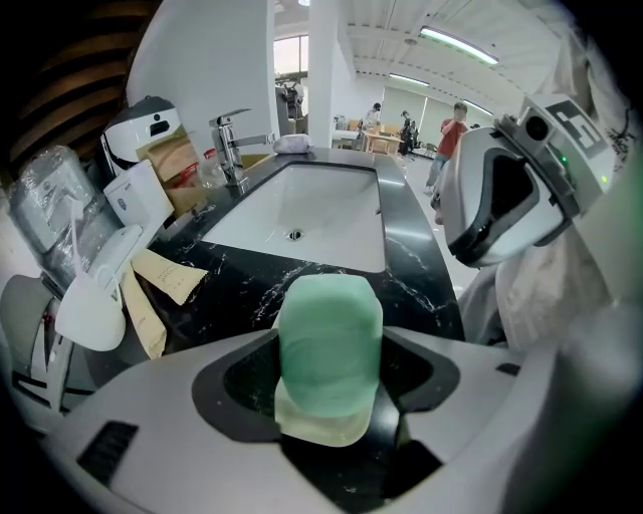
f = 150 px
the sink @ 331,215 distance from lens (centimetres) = 46.2
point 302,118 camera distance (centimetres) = 159.7
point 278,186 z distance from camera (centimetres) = 44.5
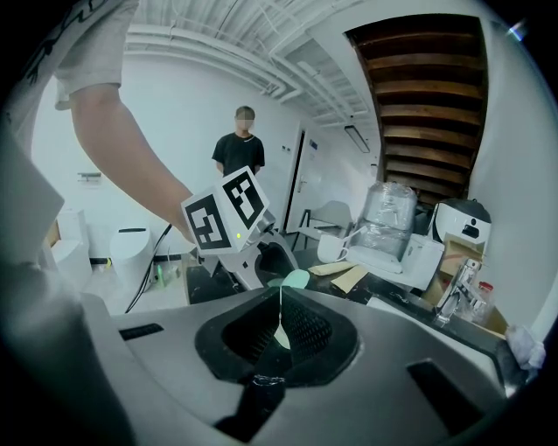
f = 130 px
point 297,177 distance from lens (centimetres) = 239.3
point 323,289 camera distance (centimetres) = 29.4
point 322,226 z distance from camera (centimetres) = 353.2
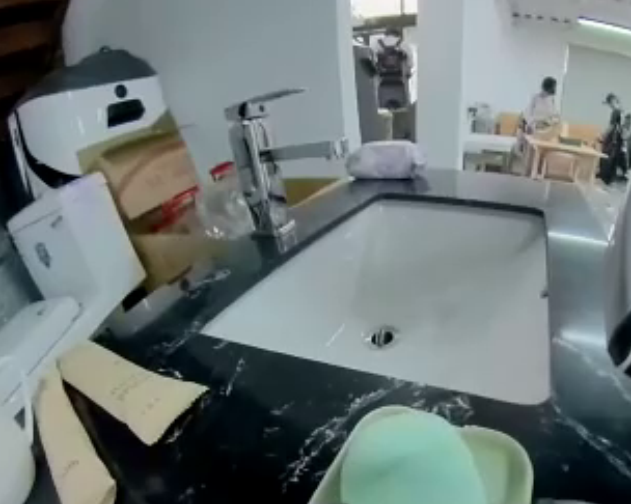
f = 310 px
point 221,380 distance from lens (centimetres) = 21.9
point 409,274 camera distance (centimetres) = 51.9
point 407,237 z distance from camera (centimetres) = 56.0
